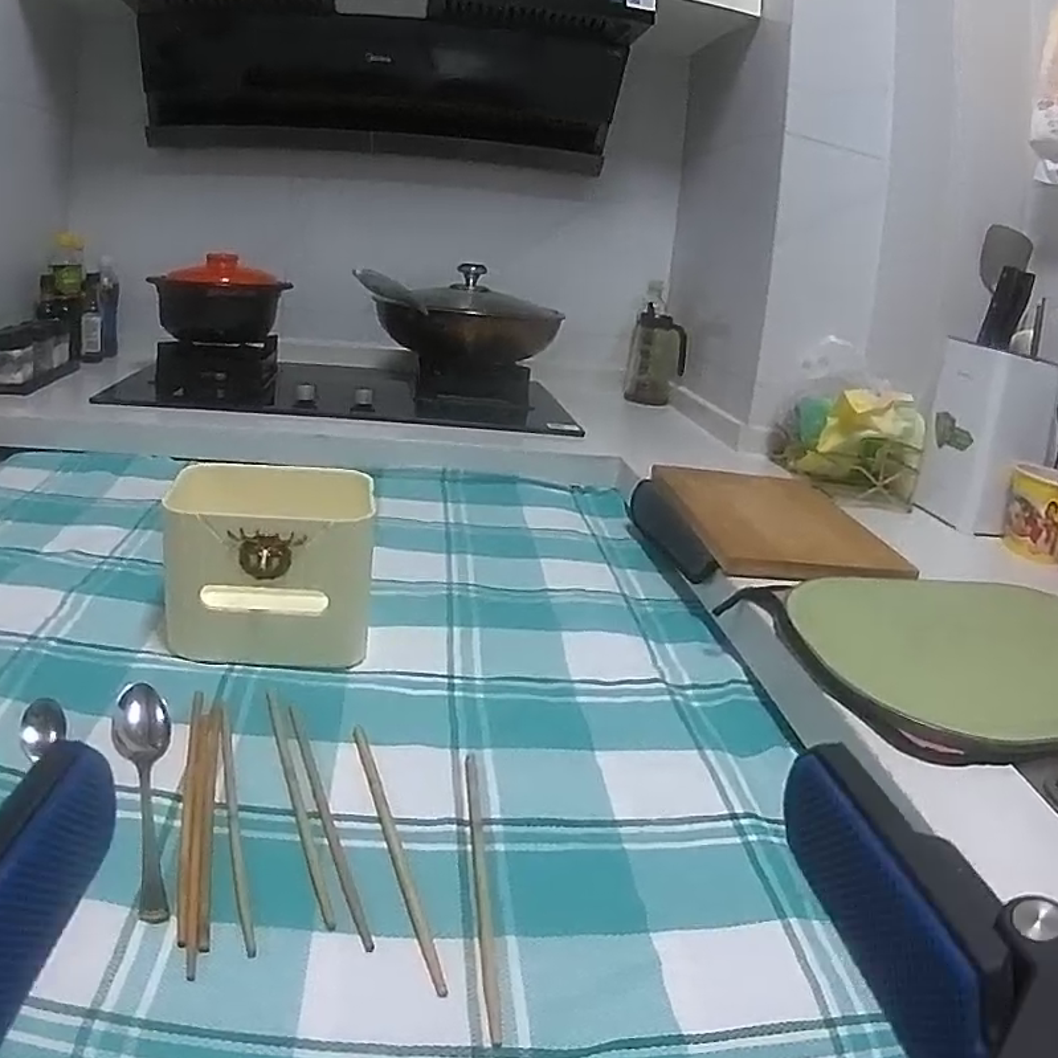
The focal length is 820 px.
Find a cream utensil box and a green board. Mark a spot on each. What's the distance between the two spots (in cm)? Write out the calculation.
Cream utensil box: pixel (264, 547), depth ≈ 58.1 cm
Green board: pixel (977, 666), depth ≈ 52.8 cm
Offset in the image plane ≈ 55.5 cm
Depth offset = 58.1 − 52.8 = 5.3 cm
Straight-line distance = √(offset in the image plane² + depth offset²) = √(55.5² + 5.3²) = 55.8 cm
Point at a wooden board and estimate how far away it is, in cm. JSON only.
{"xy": [764, 529], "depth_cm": 78.9}
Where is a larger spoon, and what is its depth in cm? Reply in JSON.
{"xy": [139, 714], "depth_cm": 49.4}
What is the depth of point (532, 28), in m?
1.23
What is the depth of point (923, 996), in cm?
6.9
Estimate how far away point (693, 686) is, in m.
0.63
